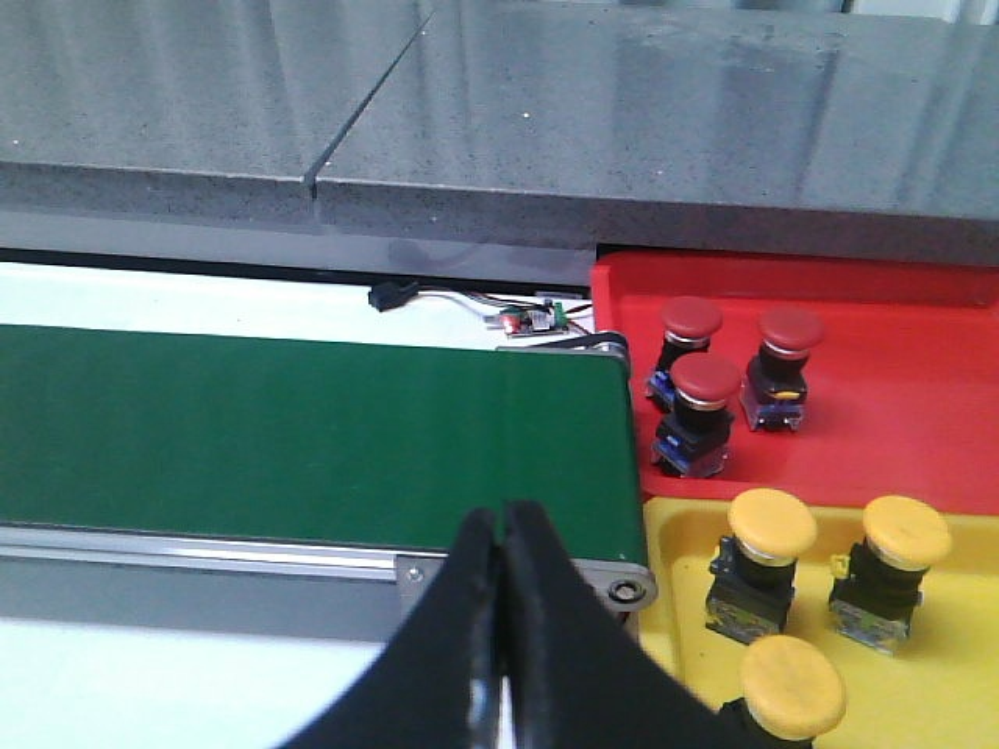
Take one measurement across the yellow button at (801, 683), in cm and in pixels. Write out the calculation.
Actual size ≈ 3.6 cm
Edge pixels: (744, 698), (838, 674)
Apparent size = √((838 − 744)² + (698 − 674)²) = 97 px
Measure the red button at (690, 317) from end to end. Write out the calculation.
Actual size ≈ 3.5 cm
Edge pixels: (662, 317), (721, 317)
Apparent size = 721 − 662 = 59 px
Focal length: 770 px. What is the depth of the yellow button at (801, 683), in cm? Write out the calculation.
Depth = focal length × actual size ÷ apparent size = 770 × 3.6 ÷ 97 = 28.6 cm
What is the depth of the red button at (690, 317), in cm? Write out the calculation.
Depth = focal length × actual size ÷ apparent size = 770 × 3.5 ÷ 59 = 45.7 cm
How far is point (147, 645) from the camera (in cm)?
37.8
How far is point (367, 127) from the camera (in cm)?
66.5
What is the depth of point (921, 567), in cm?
33.5
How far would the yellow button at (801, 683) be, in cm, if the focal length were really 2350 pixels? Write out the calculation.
Depth = focal length × actual size ÷ apparent size = 2350 × 3.6 ÷ 97 = 87.2 cm
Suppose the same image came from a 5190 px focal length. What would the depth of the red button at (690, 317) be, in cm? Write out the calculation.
Depth = focal length × actual size ÷ apparent size = 5190 × 3.5 ÷ 59 = 307.9 cm
